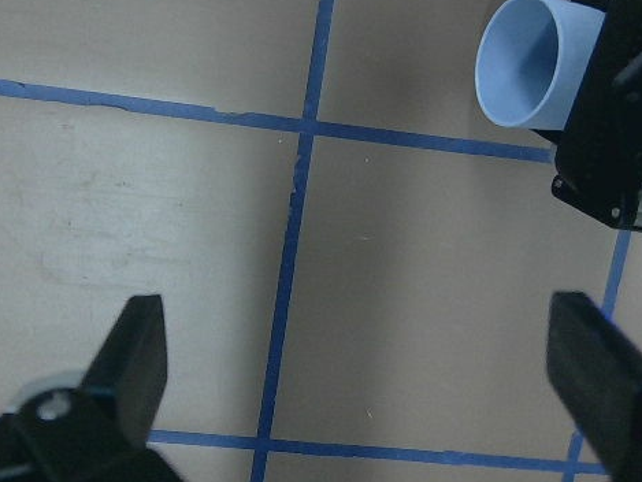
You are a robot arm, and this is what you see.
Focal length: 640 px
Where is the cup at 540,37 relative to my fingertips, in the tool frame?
right by 116 mm / up by 60 mm / forward by 229 mm

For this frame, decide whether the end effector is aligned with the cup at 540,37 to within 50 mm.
no

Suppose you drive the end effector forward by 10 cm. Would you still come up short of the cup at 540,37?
yes

